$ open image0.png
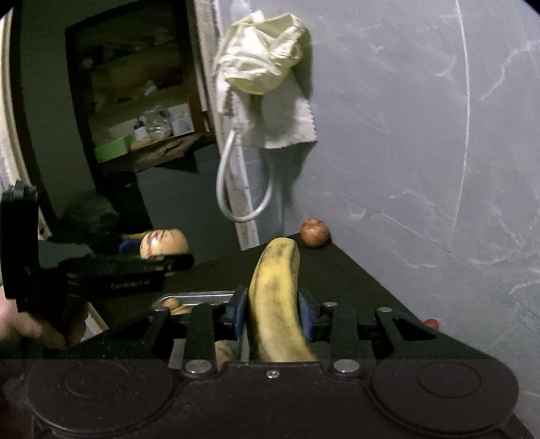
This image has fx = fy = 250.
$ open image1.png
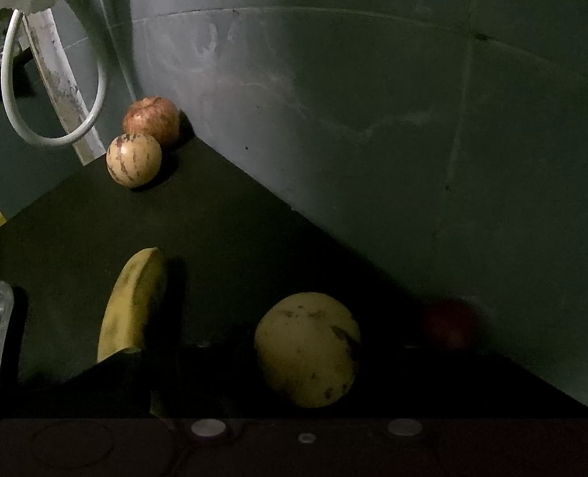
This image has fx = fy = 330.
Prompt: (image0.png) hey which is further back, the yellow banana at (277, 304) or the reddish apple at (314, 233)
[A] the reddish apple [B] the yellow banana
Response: [A] the reddish apple

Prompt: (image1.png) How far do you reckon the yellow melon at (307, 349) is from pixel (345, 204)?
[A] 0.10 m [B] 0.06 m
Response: [A] 0.10 m

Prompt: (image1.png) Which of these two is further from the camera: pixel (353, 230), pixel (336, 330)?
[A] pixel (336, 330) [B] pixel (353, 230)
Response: [B] pixel (353, 230)

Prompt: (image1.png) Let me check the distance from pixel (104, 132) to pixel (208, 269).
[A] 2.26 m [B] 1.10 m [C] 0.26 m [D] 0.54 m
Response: [D] 0.54 m

